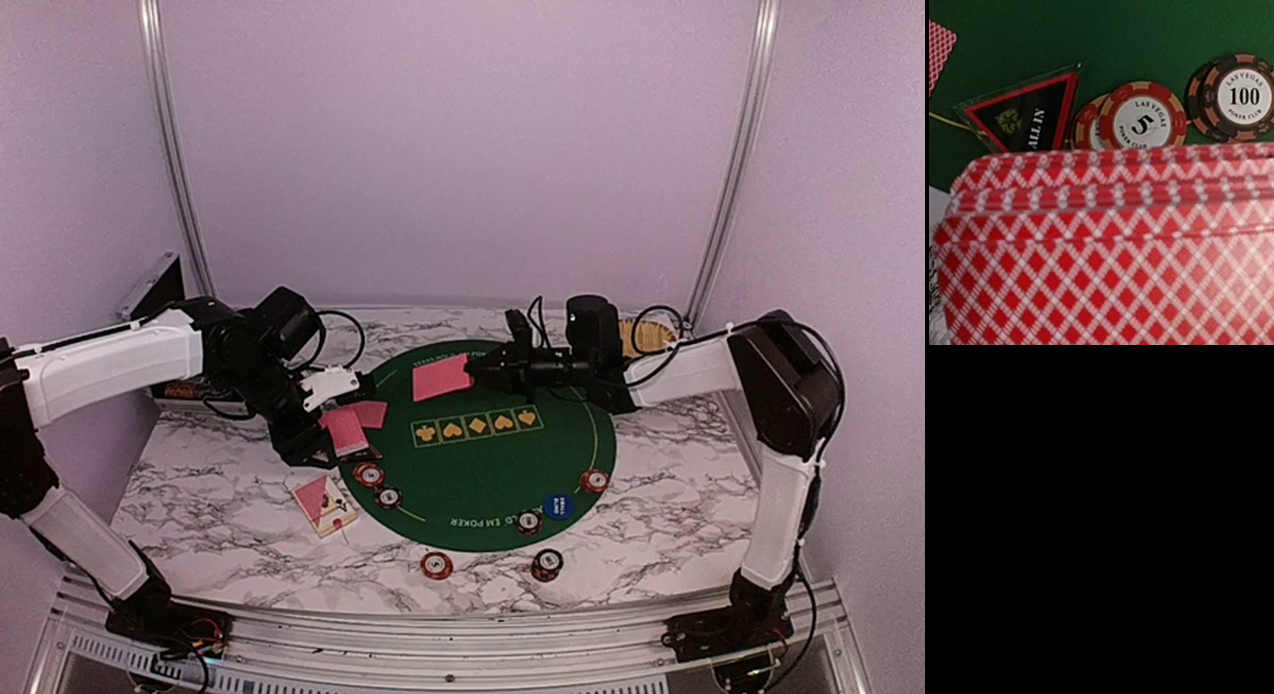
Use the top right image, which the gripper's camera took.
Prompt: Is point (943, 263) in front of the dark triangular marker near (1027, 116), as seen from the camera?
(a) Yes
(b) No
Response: (a)

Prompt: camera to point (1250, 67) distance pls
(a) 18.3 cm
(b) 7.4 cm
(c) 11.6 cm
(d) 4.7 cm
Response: (a)

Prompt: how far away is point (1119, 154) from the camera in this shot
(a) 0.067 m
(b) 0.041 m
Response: (a)

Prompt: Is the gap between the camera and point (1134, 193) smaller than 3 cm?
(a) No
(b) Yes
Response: (a)

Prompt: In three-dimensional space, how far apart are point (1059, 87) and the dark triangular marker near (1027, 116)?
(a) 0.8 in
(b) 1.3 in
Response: (a)

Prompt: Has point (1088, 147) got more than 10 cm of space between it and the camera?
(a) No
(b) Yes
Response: (b)

